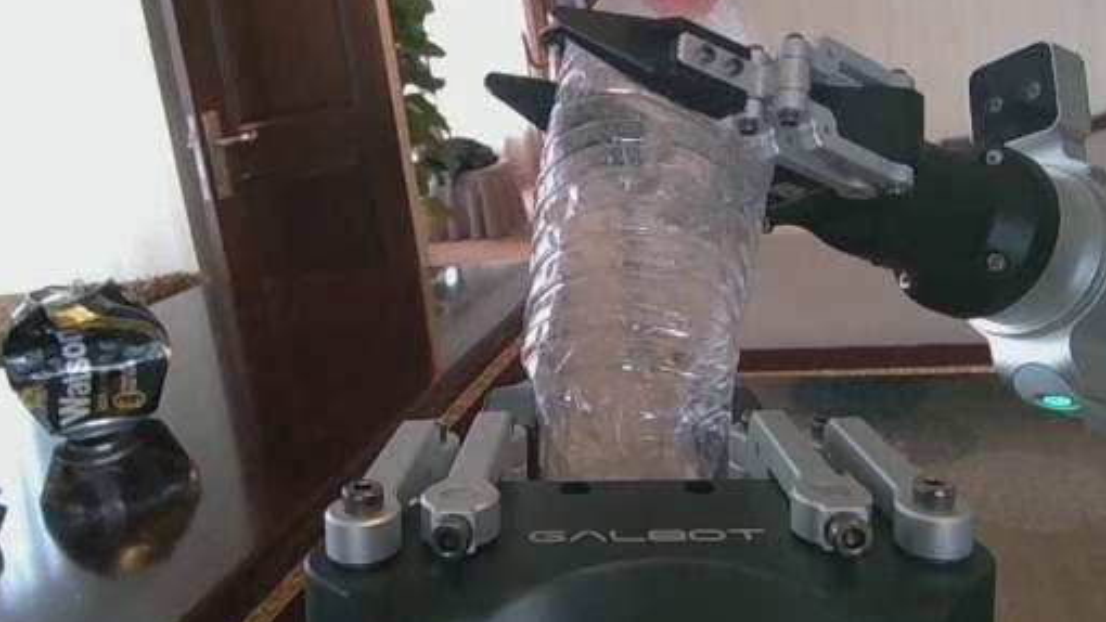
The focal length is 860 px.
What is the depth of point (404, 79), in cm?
358.9
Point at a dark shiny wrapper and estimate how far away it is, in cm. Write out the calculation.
Location: (85, 350)
Edges: (5, 366), (167, 354)
Apparent size = sqrt((167 - 5)^2 + (366 - 354)^2) = 162 px
True size ≈ 9.9 cm
Distance from the camera = focal length * true size / apparent size = 860 * 9.9 / 162 = 52.6 cm
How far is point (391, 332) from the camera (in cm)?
72.6
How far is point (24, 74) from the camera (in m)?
2.808
